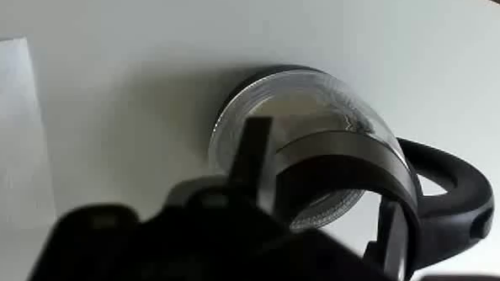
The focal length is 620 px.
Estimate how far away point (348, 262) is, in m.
0.09
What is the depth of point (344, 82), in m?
0.61
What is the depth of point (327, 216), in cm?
48.7
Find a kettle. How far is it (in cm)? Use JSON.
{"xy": [340, 158], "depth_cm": 41.3}
